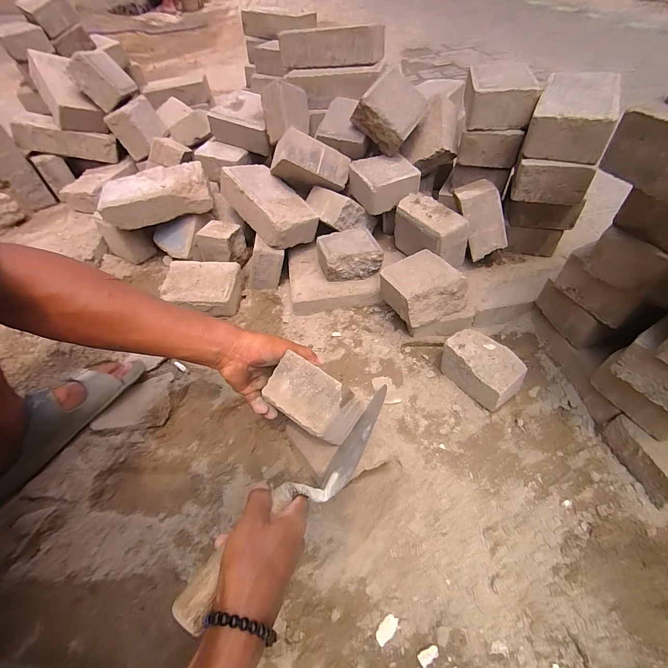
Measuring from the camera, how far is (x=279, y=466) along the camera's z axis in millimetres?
486

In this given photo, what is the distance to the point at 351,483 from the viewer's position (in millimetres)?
469

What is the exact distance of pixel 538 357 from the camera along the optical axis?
0.565 metres

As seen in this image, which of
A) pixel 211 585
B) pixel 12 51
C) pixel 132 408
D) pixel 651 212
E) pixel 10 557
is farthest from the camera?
pixel 12 51

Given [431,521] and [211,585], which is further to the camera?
[431,521]

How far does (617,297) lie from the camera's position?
1.347ft

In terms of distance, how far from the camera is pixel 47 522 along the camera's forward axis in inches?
17.00

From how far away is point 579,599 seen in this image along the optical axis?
36.5 cm

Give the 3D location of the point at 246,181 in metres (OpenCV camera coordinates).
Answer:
(-0.173, -0.305, 0.667)

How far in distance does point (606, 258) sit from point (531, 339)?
0.214 meters

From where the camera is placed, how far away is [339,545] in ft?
1.373

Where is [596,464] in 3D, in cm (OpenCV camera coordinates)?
(35.5, 17.6, 45.2)

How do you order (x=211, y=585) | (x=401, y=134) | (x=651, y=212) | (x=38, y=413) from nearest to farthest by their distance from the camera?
(x=211, y=585) < (x=651, y=212) < (x=38, y=413) < (x=401, y=134)

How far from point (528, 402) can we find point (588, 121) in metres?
0.403

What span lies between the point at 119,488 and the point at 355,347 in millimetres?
417

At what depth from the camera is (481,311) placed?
576 millimetres

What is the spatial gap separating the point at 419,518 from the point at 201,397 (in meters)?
0.383

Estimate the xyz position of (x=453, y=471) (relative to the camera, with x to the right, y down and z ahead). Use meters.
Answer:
(0.167, 0.192, 0.468)

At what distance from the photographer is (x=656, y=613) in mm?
352

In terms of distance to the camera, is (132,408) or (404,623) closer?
(404,623)

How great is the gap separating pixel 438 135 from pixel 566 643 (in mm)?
761

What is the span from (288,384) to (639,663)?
0.446 meters

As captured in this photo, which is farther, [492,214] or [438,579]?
[492,214]
